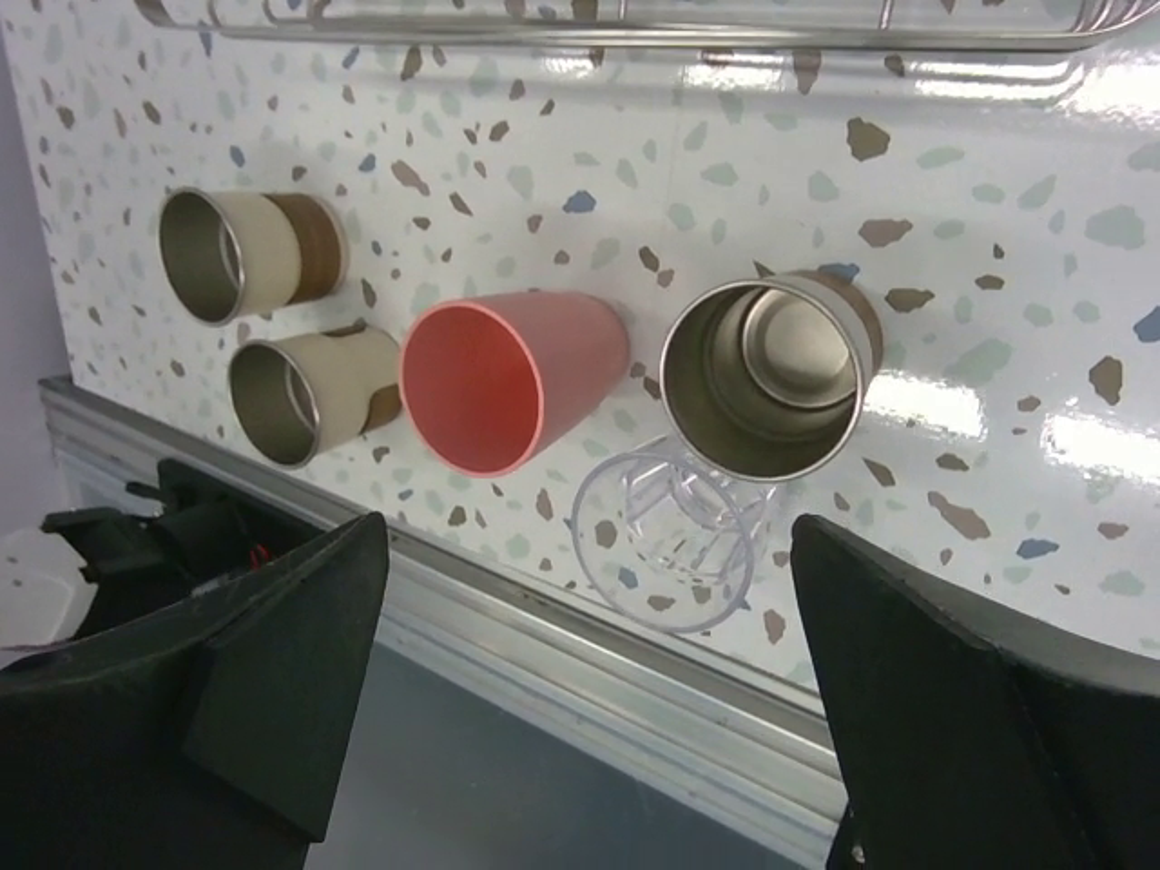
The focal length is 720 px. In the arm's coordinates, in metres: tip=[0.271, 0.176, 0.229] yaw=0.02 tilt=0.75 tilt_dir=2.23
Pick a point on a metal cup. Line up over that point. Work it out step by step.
Metal cup: pixel (771, 361)
Spot straight below the gripper: (822, 361)
Error right in the image: about -0.024 m
Error up in the image: about -0.003 m
Image right, in the arm's axes = (cos(yaw), sin(yaw)) = (cos(0.02), sin(0.02)) = (1.000, 0.020)
Image up, in the arm's axes = (-sin(yaw), cos(yaw)) = (-0.020, 1.000)
Move = error right * image right + error up * image up = -0.024 * (1.000, 0.020) + (-0.003) * (-0.020, 1.000) = (-0.024, -0.003) m
Goal = tip + move = (0.271, 0.176) + (-0.024, -0.003) = (0.247, 0.173) m
Distance to move = sqrt((-0.024)^2 + (-0.003)^2) = 0.024 m
Lined up already (within 0.02 m)? 0.024 >= 0.02, so no
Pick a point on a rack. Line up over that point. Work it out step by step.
Rack: pixel (613, 28)
Spot straight below the gripper: (822, 361)
Error right in the image: about -0.107 m
Error up in the image: about 0.150 m
Image right, in the arm's axes = (cos(yaw), sin(yaw)) = (cos(0.02), sin(0.02)) = (1.000, 0.020)
Image up, in the arm's axes = (-sin(yaw), cos(yaw)) = (-0.020, 1.000)
Move = error right * image right + error up * image up = -0.107 * (1.000, 0.020) + 0.150 * (-0.020, 1.000) = (-0.110, 0.148) m
Goal = tip + move = (0.271, 0.176) + (-0.110, 0.148) = (0.161, 0.324) m
Distance to move = sqrt((-0.110)^2 + 0.148^2) = 0.184 m
Lined up already (within 0.02 m)? 0.184 >= 0.02, so no
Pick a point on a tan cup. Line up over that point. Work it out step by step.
Tan cup: pixel (345, 367)
Spot straight below the gripper: (822, 361)
Error right in the image: about -0.259 m
Error up in the image: about -0.019 m
Image right, in the arm's axes = (cos(yaw), sin(yaw)) = (cos(0.02), sin(0.02)) = (1.000, 0.020)
Image up, in the arm's axes = (-sin(yaw), cos(yaw)) = (-0.020, 1.000)
Move = error right * image right + error up * image up = -0.259 * (1.000, 0.020) + (-0.019) * (-0.020, 1.000) = (-0.259, -0.024) m
Goal = tip + move = (0.271, 0.176) + (-0.259, -0.024) = (0.012, 0.152) m
Distance to move = sqrt((-0.259)^2 + (-0.024)^2) = 0.260 m
Lined up already (within 0.02 m)? 0.260 >= 0.02, so no
